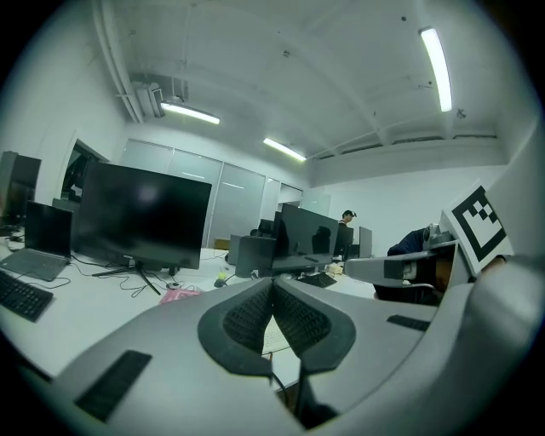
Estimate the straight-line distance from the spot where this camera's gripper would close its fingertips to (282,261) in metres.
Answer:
0.63

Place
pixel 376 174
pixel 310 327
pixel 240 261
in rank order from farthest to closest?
pixel 376 174
pixel 240 261
pixel 310 327

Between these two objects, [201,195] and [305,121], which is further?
[305,121]

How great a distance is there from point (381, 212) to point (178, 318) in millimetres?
3640

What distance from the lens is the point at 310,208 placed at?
4238 mm

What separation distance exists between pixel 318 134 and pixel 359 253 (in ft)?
11.04

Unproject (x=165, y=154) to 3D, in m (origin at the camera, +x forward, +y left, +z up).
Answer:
(2.314, 2.427, 1.392)

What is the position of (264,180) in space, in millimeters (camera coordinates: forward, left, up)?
(3726, 211, 1034)

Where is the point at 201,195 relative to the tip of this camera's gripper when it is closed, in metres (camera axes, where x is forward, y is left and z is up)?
(0.381, 0.296, 0.135)

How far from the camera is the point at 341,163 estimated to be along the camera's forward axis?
377.8 cm

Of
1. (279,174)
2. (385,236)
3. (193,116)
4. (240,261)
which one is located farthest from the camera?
(279,174)

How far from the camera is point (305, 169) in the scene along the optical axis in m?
4.63

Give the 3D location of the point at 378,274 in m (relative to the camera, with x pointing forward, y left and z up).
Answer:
(0.107, -0.113, -0.063)

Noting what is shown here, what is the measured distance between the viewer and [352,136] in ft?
9.47

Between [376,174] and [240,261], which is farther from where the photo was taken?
[376,174]

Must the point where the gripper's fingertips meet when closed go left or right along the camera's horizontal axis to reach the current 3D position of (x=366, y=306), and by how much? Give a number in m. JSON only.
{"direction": "right", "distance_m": 0.043}

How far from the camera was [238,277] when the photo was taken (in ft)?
2.33

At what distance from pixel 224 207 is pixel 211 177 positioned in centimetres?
80.6

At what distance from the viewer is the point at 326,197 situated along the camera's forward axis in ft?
12.69

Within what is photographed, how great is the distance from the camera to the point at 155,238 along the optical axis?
413 mm

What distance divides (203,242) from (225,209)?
3.219 ft

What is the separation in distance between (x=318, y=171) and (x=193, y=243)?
4.88 meters

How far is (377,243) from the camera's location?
2456 mm

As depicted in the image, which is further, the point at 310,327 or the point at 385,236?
the point at 385,236

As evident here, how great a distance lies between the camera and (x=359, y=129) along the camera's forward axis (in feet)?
8.33

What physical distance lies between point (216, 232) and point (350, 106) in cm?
425.4

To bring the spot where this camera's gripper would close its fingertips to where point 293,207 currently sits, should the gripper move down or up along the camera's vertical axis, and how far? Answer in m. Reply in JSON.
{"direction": "up", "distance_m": 0.098}
